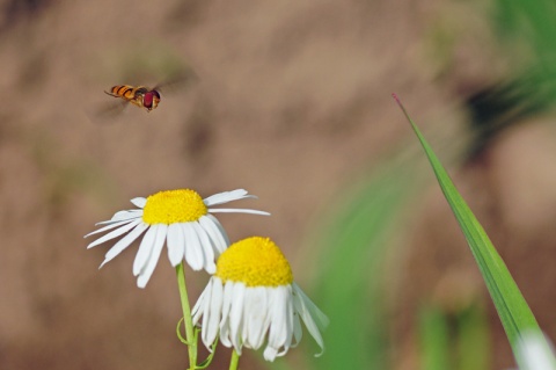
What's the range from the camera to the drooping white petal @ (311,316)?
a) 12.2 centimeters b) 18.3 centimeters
b
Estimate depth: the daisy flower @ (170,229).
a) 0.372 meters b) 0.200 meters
b
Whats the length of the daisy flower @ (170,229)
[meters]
0.023 meters
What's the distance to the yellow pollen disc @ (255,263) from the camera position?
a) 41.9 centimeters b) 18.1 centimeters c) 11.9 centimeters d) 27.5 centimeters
b
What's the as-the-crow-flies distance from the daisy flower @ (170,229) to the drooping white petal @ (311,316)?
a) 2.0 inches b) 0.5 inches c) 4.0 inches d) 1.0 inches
d
